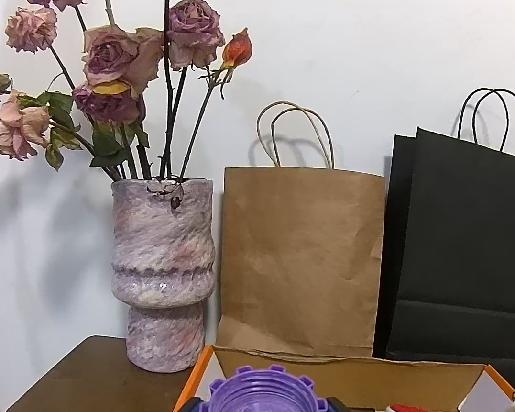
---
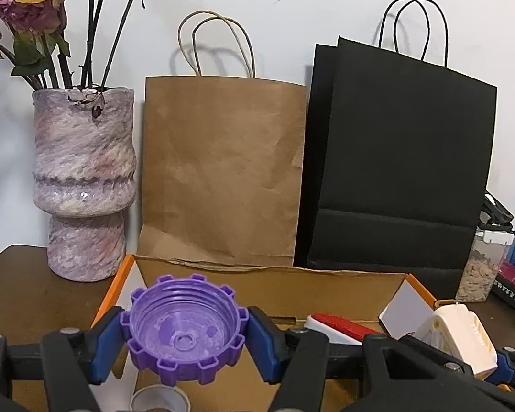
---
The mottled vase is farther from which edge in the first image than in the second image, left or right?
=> left
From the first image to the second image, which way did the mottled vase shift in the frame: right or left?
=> left
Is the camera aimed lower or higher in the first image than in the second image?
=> higher
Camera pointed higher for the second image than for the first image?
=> no
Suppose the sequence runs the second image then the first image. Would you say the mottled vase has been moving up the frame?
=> no
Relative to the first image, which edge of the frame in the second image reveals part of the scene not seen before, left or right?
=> right
